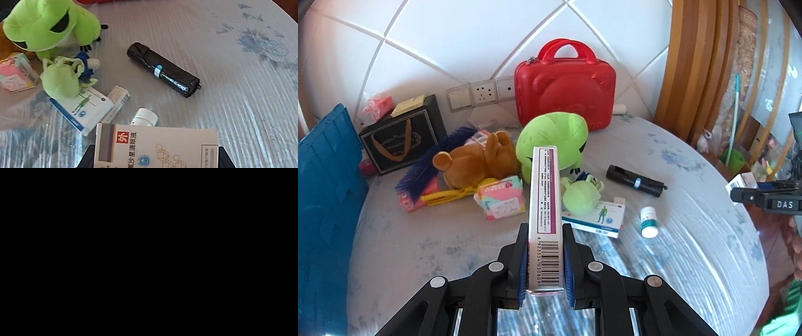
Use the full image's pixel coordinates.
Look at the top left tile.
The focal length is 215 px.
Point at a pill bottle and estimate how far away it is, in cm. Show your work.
Position in the image: (146, 117)
Edges: (133, 116), (158, 117)
Size in the image = √((158 - 133)² + (117 - 116)²) = 25 px
Real size ≈ 3.7 cm
Depth = focal length · real size / size in the image = 215 · 3.7 / 25 = 31.8 cm
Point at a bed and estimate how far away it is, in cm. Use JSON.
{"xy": [260, 103], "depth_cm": 34.6}
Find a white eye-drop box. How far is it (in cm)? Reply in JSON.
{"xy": [155, 158], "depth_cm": 9.6}
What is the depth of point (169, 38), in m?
0.448
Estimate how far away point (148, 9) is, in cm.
51.1
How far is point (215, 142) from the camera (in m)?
0.097
